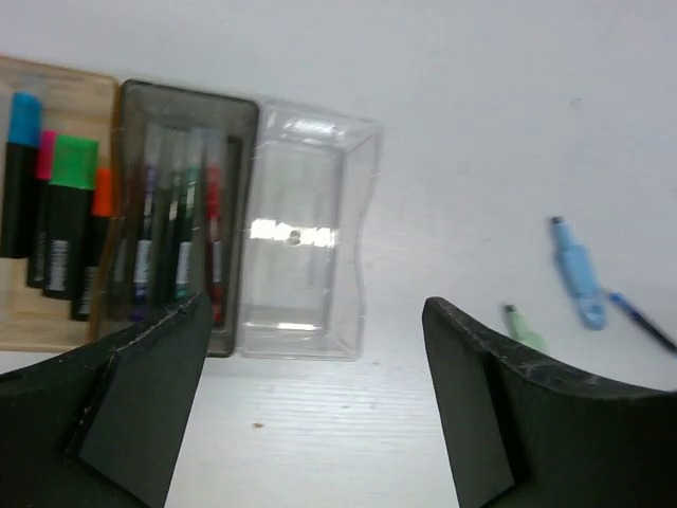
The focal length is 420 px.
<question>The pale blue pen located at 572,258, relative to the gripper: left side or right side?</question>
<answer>right</answer>
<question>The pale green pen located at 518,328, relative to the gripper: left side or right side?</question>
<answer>right</answer>
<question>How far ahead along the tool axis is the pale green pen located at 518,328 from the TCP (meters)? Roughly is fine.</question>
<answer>0.11</answer>
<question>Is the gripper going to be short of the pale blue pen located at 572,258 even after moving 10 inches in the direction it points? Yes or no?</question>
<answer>no</answer>
